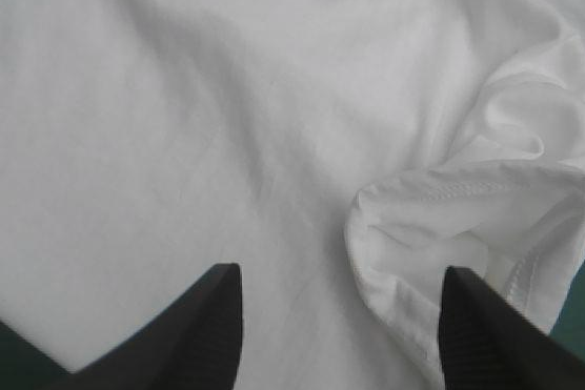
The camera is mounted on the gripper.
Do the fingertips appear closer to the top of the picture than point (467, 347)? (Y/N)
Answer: Y
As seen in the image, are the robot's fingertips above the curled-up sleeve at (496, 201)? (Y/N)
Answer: N
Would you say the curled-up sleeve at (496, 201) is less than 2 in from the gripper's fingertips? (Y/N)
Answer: N
